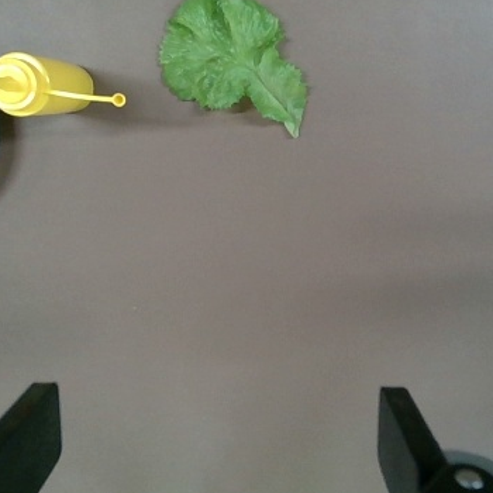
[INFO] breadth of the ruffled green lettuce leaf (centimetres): 14.5
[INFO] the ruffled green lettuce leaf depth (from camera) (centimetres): 53.5
